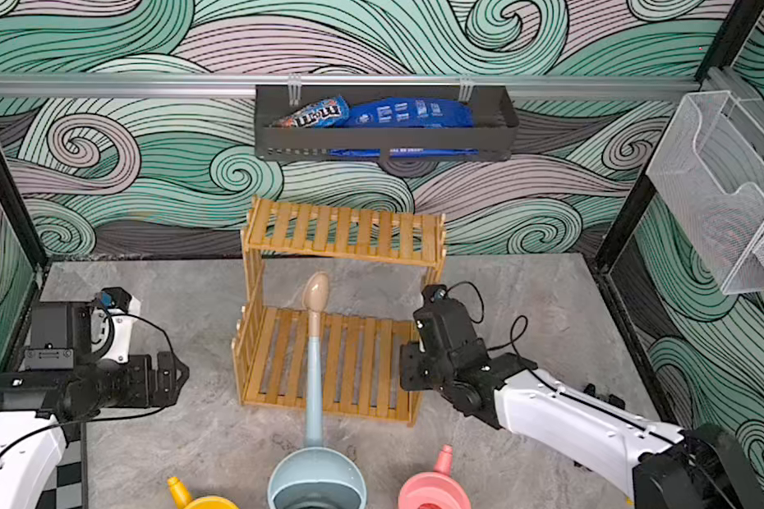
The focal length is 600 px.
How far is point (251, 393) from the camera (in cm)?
100.6
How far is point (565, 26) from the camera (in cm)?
91.5
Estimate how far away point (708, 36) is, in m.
0.91
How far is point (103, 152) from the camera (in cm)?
109.0
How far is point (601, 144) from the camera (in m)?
1.07
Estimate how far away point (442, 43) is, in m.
0.94
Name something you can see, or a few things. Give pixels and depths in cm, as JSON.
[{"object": "wooden two-tier shelf", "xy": [367, 272], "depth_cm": 122.6}, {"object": "M&M candy bag", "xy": [332, 112], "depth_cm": 93.4}, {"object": "blue snack bag", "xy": [382, 111], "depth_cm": 94.3}]
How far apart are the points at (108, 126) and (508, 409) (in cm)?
81.8
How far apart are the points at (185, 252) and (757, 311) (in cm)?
99.6
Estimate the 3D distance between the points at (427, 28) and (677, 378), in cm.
73.8
